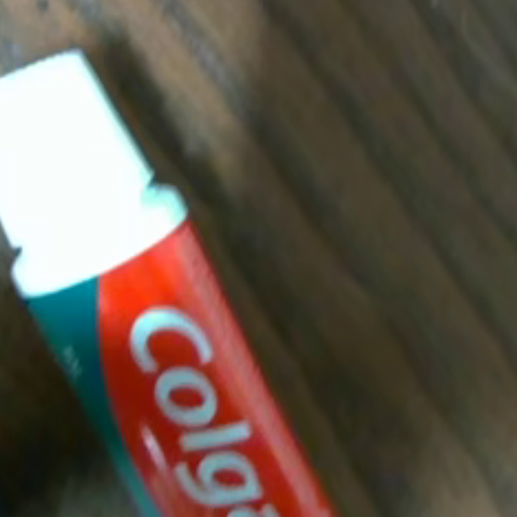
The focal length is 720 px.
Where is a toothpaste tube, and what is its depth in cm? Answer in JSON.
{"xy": [113, 277], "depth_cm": 8.0}
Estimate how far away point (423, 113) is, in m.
0.111
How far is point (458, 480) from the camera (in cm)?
11.9
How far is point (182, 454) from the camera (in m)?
0.084
